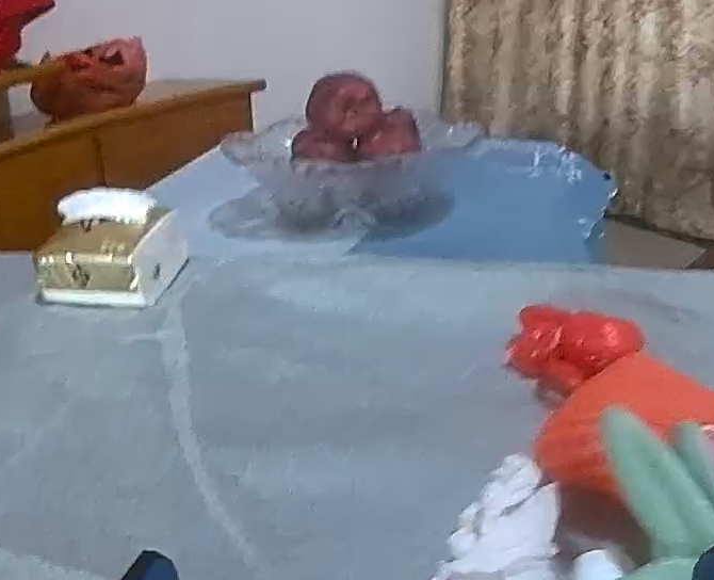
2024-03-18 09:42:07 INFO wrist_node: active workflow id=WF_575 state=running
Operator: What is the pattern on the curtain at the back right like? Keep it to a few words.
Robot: Mottled beige and brown
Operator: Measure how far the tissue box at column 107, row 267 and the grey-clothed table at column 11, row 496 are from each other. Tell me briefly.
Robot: About 0.235 m, straight-line.
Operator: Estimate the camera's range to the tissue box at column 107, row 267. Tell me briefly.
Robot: Approximately 0.506 m.
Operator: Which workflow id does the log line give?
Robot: WF_575
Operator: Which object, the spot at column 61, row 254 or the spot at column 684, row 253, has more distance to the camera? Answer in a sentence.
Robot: The spot at column 684, row 253 is the farther one.
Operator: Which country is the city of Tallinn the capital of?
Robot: Tallinn is the capital of Estonia.
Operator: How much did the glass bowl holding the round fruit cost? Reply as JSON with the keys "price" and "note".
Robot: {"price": null, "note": "The photo can't show what the bowl cost."}
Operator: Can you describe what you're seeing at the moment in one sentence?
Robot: A table with a grey covering holds a tissue box, a bright red bundle, an orange item and something crumpled and white, with a glass bowl of dark red round fruit behind them and wooden furniture and a curtain in the background.
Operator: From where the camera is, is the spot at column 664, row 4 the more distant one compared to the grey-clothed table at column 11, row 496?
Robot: Yes.
